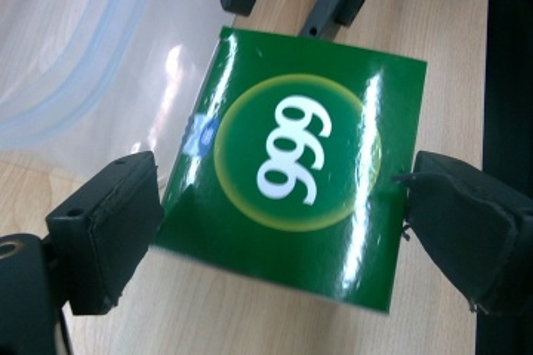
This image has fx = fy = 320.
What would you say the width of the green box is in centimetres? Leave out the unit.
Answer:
6.5
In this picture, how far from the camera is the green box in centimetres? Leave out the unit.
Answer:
9.2
